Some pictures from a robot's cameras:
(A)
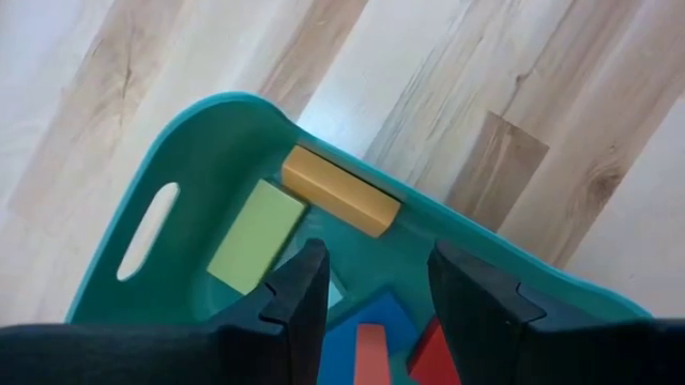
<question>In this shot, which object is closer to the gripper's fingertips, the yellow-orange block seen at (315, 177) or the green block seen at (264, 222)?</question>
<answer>the yellow-orange block</answer>
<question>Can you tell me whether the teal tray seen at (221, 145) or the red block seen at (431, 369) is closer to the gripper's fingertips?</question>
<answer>the teal tray</answer>
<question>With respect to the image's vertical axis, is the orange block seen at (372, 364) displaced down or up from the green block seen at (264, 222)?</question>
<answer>down</answer>
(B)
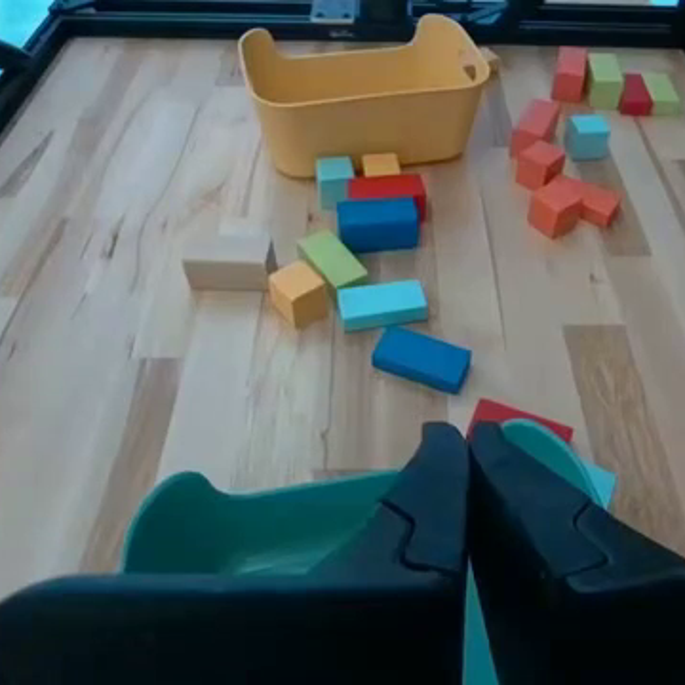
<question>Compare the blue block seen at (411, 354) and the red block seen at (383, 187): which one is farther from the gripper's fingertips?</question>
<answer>the red block</answer>
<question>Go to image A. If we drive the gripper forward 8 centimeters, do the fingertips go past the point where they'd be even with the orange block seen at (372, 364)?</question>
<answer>yes</answer>
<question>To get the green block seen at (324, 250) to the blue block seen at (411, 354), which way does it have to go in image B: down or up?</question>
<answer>down</answer>
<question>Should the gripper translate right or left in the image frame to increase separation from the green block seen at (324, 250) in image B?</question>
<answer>right</answer>
